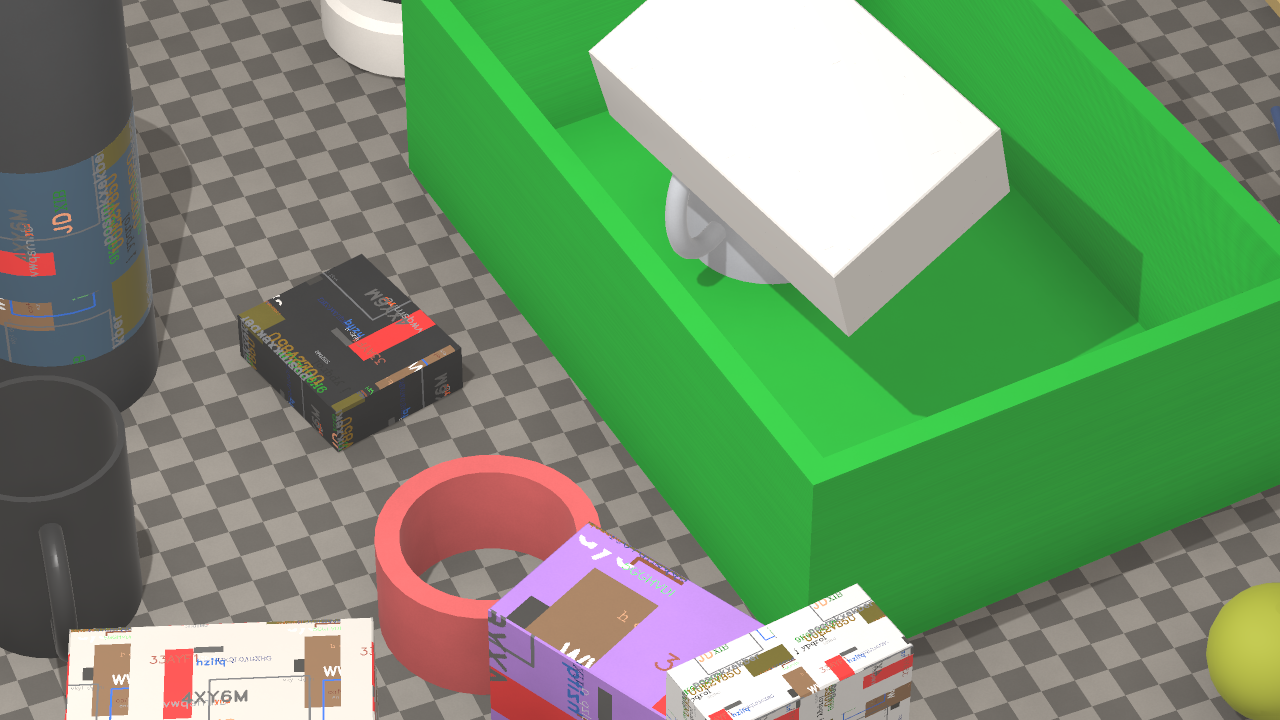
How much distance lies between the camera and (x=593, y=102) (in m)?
2.10

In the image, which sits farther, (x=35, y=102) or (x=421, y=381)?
(x=421, y=381)

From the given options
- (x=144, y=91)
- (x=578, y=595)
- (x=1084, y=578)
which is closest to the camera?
(x=578, y=595)

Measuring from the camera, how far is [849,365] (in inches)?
77.80

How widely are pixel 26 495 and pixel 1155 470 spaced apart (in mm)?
494

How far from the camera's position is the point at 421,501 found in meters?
1.85

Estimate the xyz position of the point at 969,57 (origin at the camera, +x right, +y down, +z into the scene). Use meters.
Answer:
(0.159, -0.146, 2.061)

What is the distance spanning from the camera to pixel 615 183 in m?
2.07

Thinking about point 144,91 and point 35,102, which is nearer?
point 35,102

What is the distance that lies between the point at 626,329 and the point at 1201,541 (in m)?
0.27

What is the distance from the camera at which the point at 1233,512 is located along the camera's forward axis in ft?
6.28

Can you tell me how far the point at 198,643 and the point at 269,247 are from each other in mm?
330

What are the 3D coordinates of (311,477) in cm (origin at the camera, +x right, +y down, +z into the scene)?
(-14.8, 5.3, 192.7)

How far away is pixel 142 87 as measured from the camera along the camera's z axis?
2.12 meters

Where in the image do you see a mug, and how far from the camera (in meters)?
(69,532), 1.799 meters

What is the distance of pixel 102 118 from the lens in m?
1.84

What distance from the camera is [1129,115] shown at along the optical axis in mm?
1937

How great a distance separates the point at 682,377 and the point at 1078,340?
0.23m
